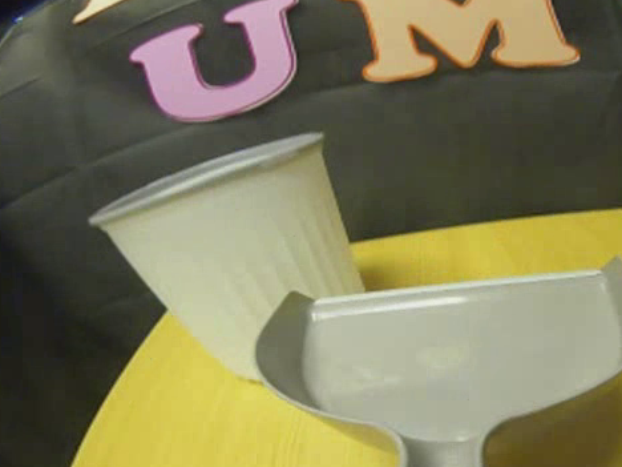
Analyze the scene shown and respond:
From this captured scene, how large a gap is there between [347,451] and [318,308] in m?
0.118

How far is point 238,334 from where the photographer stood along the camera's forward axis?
33.5cm

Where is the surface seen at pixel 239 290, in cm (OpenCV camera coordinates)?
(-5.4, 4.5, 31.3)

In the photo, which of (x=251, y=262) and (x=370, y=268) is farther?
(x=370, y=268)

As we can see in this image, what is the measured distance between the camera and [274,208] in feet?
0.973

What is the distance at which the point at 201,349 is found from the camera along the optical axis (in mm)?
479

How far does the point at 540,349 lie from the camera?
17.6 cm

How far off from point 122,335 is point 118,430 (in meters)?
0.481

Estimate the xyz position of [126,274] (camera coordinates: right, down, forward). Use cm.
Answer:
(-34.0, 6.1, 72.6)

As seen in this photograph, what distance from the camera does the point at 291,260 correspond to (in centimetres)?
31.7

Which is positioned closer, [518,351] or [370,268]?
[518,351]

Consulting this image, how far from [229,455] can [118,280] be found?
21.23 inches

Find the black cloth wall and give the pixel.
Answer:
(503, 153)

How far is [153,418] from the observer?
372mm

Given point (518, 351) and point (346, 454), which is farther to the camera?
point (346, 454)

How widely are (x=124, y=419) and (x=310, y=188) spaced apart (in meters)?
0.326

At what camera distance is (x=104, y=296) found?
2.489 ft

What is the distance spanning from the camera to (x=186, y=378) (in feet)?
1.398
